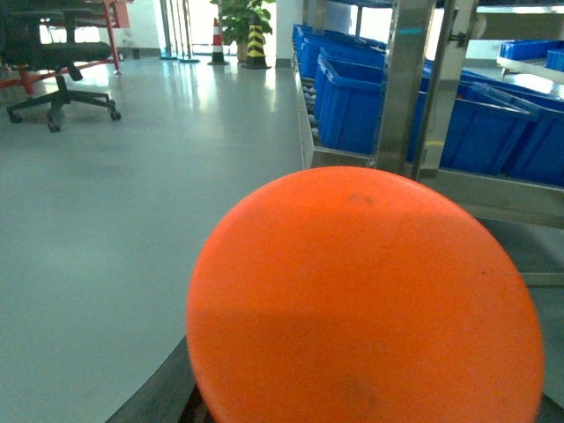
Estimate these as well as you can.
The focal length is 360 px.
Range to the surface at (383, 194)? (Unit: meters) Just the number. 0.082
Compute the depth of the surface at (352, 92) in camera coordinates. (Unit: meters) Just the number. 0.766
I'd like the distance from the camera to the surface at (326, 304). (Unit: meters) Just the number. 0.069
Please tell me whether the surface at (524, 129) or the surface at (316, 319) is farther from the camera. surface at (524, 129)
farther from camera: the surface at (419, 164) than the surface at (248, 254)? Yes
Based on this photo, what's the distance between the surface at (383, 194) and the surface at (326, 304)? (Unit: meters) Just the number. 0.030
Measure the straight-line distance from the surface at (352, 92) to the surface at (248, 254). (Unit: meters) Just the number. 0.761
